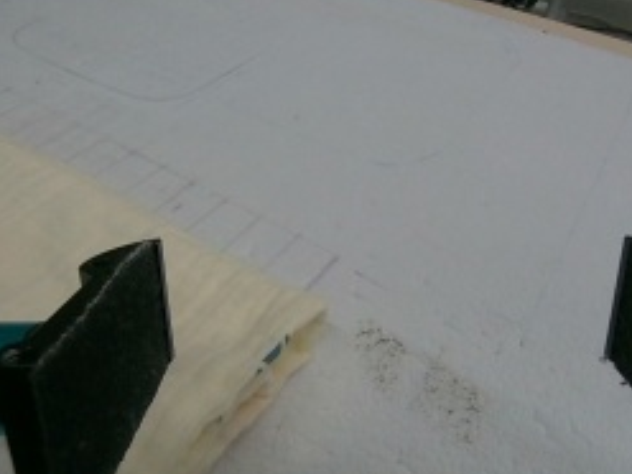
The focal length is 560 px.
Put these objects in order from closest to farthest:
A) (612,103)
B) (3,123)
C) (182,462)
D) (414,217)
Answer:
1. (182,462)
2. (414,217)
3. (3,123)
4. (612,103)

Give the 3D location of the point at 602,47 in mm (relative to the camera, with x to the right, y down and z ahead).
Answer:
(193, -128, 368)

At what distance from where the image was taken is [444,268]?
0.720ft

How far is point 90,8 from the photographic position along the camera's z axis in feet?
1.255

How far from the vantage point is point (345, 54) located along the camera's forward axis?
34.4cm

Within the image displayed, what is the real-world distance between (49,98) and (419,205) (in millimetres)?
205

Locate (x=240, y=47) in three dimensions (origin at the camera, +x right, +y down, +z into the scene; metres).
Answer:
(-0.047, -0.118, 0.347)

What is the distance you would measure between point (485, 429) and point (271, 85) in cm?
22.1

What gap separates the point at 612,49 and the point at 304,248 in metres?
0.283

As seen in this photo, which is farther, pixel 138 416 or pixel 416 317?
pixel 416 317

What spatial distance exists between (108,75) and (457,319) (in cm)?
24.0

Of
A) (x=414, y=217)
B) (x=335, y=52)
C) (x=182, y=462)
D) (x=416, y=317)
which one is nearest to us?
(x=182, y=462)

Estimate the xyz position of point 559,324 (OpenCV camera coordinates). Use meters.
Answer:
(0.090, 0.032, 0.201)

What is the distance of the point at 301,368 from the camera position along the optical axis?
0.610 feet

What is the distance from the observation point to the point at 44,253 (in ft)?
0.630

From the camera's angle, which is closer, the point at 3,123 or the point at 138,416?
the point at 138,416

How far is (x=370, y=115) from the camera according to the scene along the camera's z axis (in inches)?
11.68

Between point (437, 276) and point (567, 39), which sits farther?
point (567, 39)

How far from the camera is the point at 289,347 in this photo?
0.182 m

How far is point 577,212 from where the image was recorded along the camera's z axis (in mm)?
246

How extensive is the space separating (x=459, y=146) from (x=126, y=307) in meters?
0.224

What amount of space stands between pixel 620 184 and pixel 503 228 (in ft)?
0.235

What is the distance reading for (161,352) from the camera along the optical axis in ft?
0.338
